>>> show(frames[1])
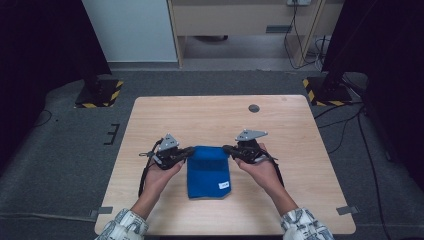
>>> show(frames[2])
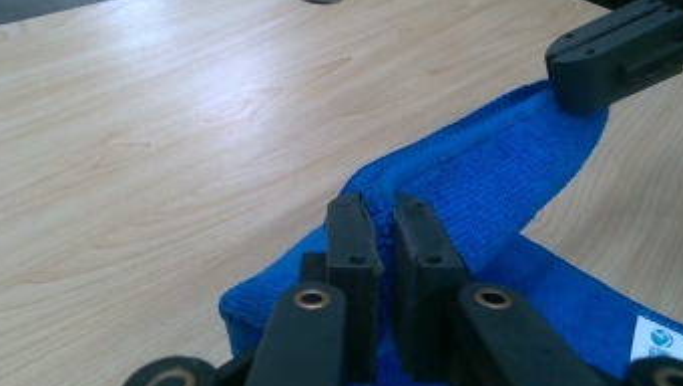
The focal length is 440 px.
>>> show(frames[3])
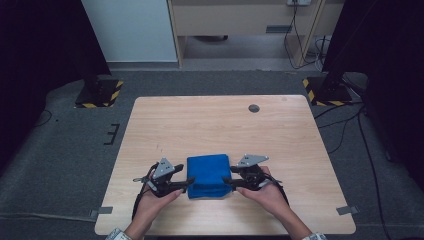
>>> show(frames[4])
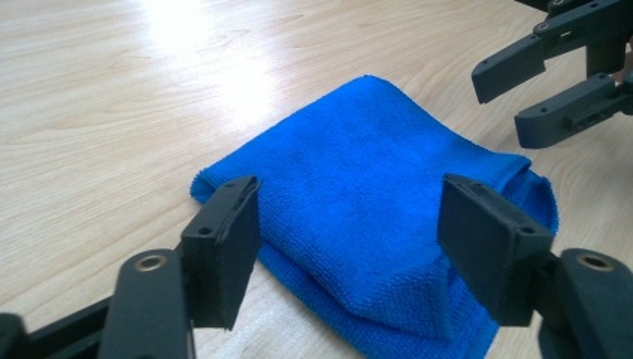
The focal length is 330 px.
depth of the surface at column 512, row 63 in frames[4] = 19.2 centimetres
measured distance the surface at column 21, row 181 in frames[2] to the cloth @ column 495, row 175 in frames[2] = 23.0 centimetres
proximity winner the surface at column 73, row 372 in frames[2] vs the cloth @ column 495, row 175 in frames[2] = The cloth @ column 495, row 175 in frames[2]
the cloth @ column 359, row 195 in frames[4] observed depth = 17.2 centimetres
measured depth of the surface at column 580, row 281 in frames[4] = 5.8 centimetres
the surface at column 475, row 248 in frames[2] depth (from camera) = 11.4 centimetres
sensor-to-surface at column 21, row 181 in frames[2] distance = 22.1 centimetres
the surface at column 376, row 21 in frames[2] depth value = 39.7 centimetres
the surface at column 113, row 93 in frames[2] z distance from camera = 28.1 centimetres
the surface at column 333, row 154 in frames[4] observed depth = 18.5 centimetres
